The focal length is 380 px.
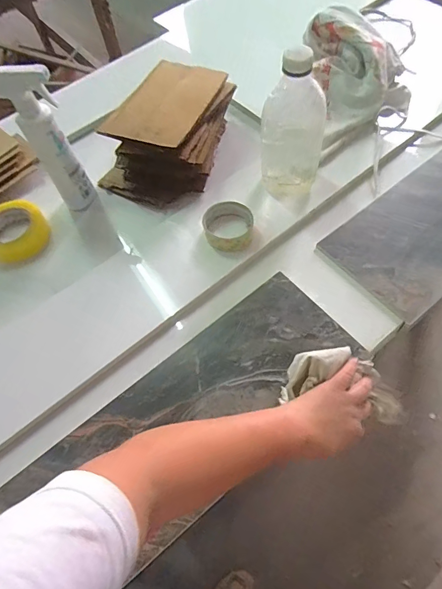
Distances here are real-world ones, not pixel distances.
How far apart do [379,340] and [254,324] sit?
18.3cm

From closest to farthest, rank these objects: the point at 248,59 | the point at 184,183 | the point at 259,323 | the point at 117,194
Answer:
1. the point at 259,323
2. the point at 184,183
3. the point at 117,194
4. the point at 248,59

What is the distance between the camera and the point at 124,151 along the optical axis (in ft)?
2.22

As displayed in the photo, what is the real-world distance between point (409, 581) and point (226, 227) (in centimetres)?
110.9

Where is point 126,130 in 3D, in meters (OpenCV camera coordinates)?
(-0.153, -0.266, 0.645)

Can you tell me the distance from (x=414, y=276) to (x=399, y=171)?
0.719ft

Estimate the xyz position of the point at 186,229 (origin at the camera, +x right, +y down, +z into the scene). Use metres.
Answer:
(-0.059, -0.113, 0.676)

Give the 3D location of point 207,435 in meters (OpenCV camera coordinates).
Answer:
(-0.013, 0.137, 0.369)

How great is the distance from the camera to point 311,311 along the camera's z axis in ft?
1.88

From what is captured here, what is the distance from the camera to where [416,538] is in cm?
107.9

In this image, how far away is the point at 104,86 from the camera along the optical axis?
2.886ft

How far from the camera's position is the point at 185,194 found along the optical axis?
69.9cm

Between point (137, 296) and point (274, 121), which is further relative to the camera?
point (137, 296)

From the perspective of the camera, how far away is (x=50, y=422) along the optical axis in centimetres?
53.7

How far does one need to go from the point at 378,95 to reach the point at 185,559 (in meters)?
1.27

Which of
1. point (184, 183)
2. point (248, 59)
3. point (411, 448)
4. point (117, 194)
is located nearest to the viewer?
point (184, 183)

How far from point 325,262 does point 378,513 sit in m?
0.95

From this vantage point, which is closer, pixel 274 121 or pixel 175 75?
pixel 274 121

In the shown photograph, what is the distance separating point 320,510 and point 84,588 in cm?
114.9

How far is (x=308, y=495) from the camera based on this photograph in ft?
3.96

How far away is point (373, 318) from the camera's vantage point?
56.4 cm

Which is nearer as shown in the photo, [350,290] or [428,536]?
[350,290]

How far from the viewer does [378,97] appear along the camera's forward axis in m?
0.71
